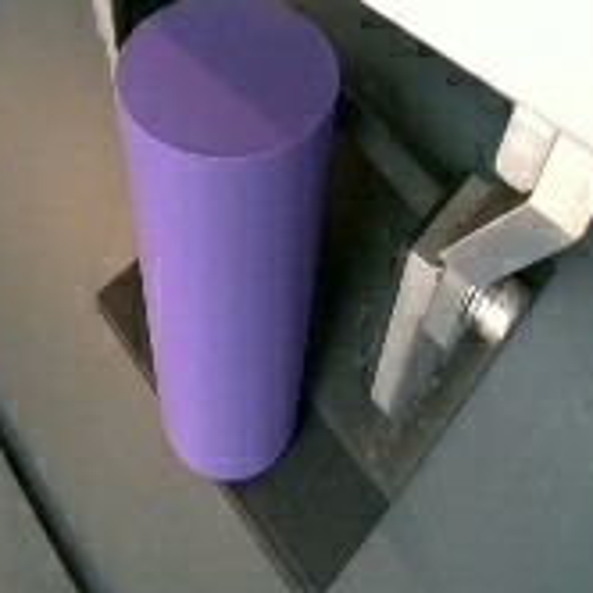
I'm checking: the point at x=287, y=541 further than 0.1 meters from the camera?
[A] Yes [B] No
[A] Yes
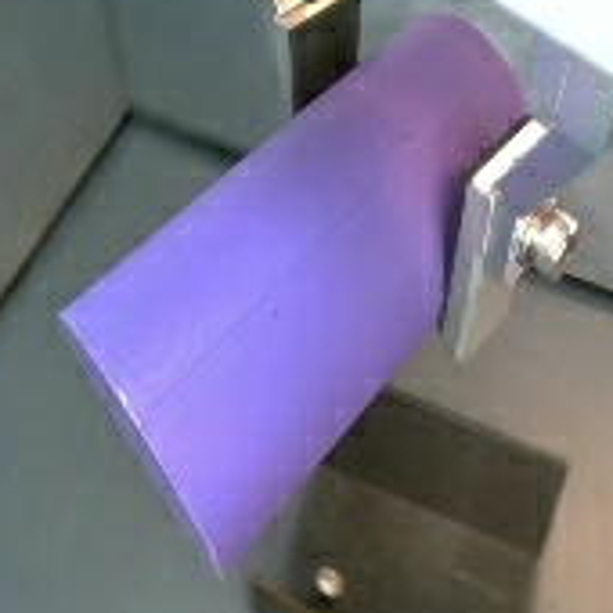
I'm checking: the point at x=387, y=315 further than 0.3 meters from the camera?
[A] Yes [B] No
[B] No
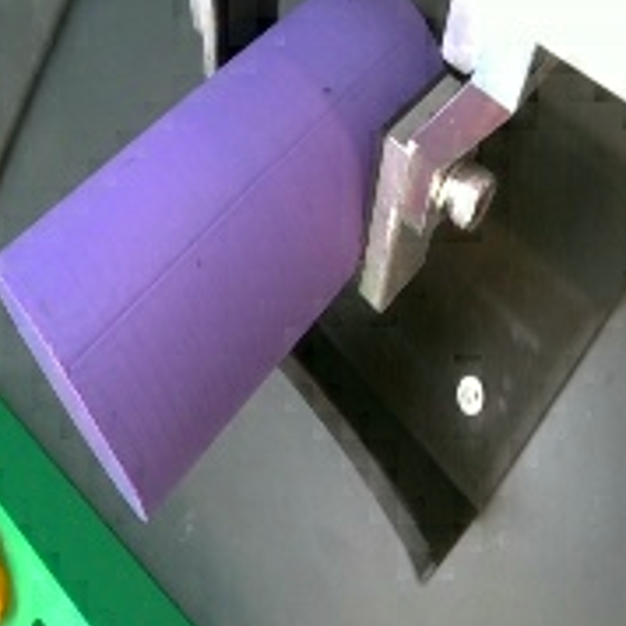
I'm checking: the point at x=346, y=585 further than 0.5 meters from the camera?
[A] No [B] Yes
[A] No
